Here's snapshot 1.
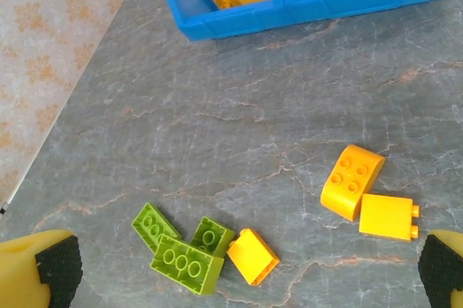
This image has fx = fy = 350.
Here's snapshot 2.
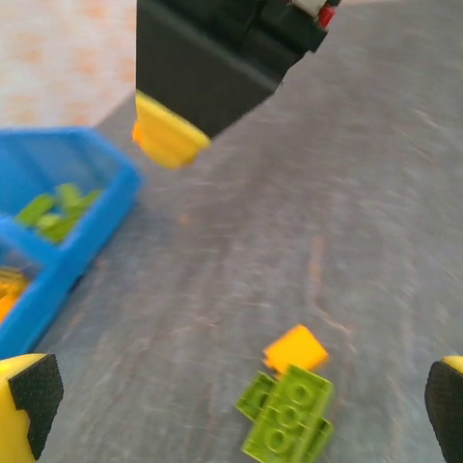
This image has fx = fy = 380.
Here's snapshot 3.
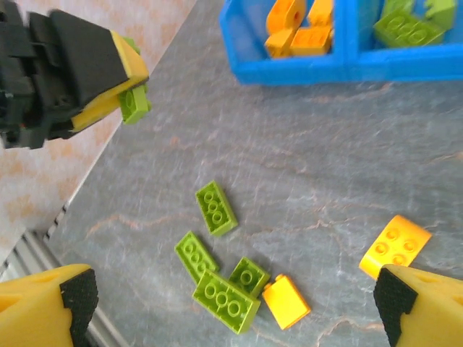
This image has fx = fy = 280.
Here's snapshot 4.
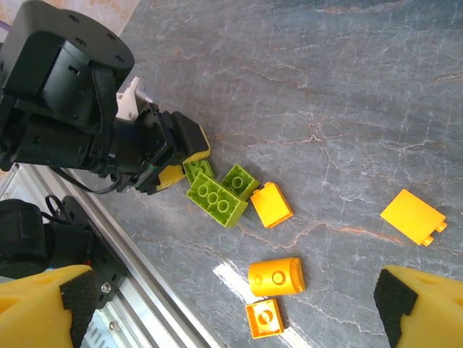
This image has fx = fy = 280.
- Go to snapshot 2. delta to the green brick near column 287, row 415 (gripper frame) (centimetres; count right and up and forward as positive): [2.9, -14.2, 10.1]
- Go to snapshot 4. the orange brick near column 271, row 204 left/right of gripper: right
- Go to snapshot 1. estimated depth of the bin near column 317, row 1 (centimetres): 36.1
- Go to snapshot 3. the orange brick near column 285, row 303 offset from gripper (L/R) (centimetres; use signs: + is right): 5.0
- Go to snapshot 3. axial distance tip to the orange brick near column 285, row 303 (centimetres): 12.2
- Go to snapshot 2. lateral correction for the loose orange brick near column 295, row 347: right
